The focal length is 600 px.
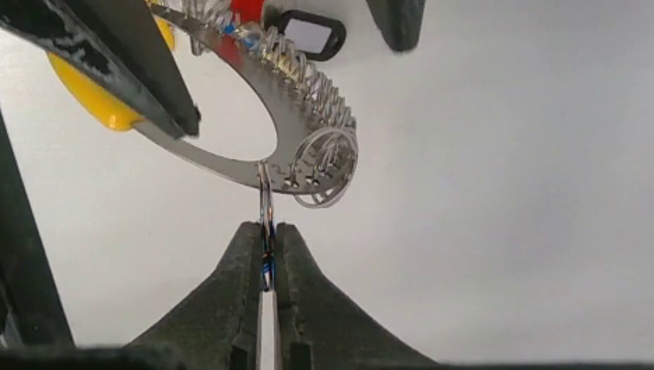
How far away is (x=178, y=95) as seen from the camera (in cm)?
11.4

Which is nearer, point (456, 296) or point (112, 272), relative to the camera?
point (112, 272)

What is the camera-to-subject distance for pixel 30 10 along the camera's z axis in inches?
3.02

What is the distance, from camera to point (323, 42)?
29.7 cm

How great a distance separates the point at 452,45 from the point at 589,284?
9.40 inches

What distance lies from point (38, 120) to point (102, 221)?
0.231 feet

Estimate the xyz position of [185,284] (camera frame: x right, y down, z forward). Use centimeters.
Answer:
(-8.9, 6.2, 37.1)

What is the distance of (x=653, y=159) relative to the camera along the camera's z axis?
39.8 centimetres

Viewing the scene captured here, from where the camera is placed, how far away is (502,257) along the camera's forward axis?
421 mm

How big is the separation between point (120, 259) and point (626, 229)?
1.110ft

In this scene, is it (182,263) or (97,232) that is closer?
(97,232)

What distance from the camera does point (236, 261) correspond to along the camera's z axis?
0.112 metres

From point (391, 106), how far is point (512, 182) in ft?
0.337

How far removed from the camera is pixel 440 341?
0.461 m

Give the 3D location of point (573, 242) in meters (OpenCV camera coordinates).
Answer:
(0.167, 0.039, 0.427)

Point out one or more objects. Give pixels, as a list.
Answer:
- thin blue key (267, 274)
- keyring (278, 112)

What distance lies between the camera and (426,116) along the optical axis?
1.112 ft

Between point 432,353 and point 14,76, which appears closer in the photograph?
point 14,76
